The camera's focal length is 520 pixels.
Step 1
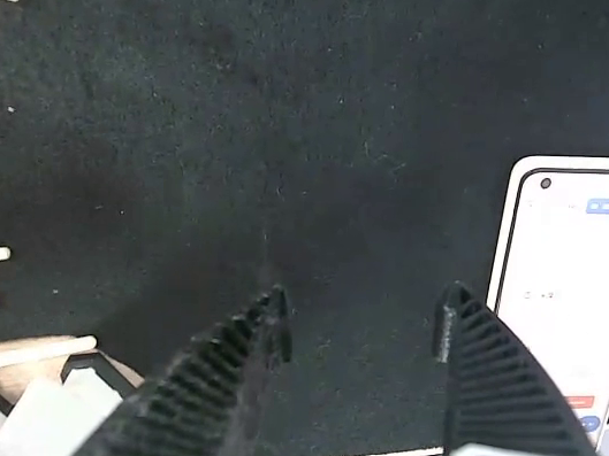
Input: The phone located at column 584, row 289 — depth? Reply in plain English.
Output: In camera coordinates, the phone located at column 584, row 289 has a depth of 10.2 inches.
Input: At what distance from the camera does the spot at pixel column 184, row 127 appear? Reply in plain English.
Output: The spot at pixel column 184, row 127 appears at a camera distance of 8.4 inches.
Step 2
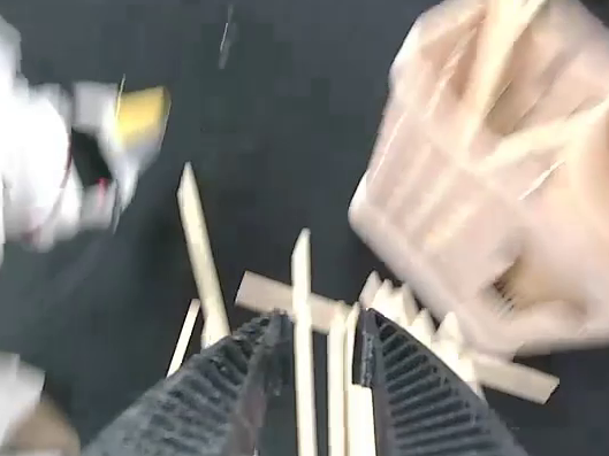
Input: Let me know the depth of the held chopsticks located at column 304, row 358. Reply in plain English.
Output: Seen from the camera, the held chopsticks located at column 304, row 358 lie at a depth of 12.0 inches.
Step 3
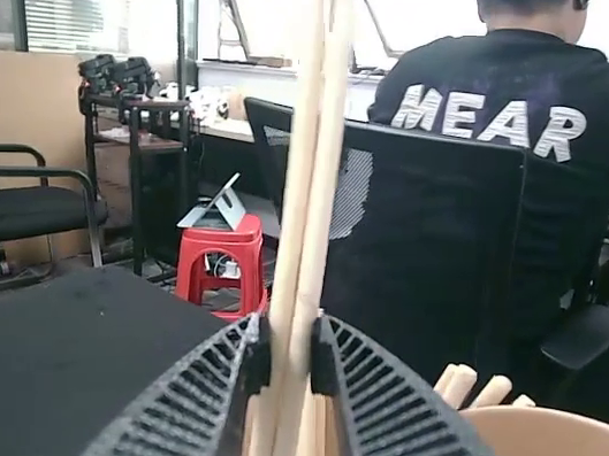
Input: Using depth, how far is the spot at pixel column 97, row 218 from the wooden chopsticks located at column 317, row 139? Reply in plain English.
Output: The spot at pixel column 97, row 218 and the wooden chopsticks located at column 317, row 139 sit about 77.5 inches from each other.
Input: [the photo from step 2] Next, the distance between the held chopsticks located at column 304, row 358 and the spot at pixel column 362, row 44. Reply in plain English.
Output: Straight-line distance, the held chopsticks located at column 304, row 358 to the spot at pixel column 362, row 44: 8.4 inches.
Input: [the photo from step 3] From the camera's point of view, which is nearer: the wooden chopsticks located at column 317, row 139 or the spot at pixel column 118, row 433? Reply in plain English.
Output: Of the spot at pixel column 118, row 433 and the wooden chopsticks located at column 317, row 139, the one nearer the lens is the spot at pixel column 118, row 433.
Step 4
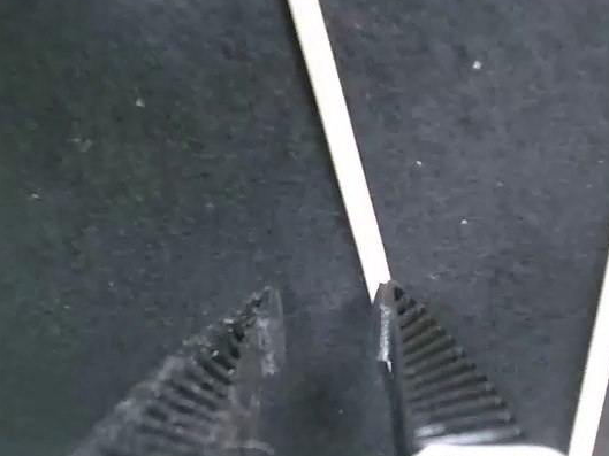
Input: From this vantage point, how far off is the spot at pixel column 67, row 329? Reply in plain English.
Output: The spot at pixel column 67, row 329 lies at roughly 5.2 inches from the camera.
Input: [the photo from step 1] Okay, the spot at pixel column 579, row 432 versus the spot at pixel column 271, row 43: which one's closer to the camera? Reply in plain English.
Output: Comparing the spot at pixel column 579, row 432 and the spot at pixel column 271, row 43, the smaller distance from the camera belongs to the spot at pixel column 579, row 432.
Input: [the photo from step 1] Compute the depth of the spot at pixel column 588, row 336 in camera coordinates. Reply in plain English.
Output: The camera depth at the spot at pixel column 588, row 336 is 10.6 inches.
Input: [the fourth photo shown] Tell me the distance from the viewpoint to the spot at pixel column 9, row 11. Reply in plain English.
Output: The distance between the camera and the spot at pixel column 9, row 11 comes out to 4.5 inches.
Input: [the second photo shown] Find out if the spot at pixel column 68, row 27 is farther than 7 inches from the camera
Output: yep
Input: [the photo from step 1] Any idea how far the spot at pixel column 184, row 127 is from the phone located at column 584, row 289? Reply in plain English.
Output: The distance from the spot at pixel column 184, row 127 to the phone located at column 584, row 289 is 8.1 inches.
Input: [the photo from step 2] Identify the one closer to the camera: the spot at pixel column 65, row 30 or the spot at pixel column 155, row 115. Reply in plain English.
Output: The nearer to the camera, of the spot at pixel column 65, row 30 and the spot at pixel column 155, row 115, is the spot at pixel column 155, row 115.
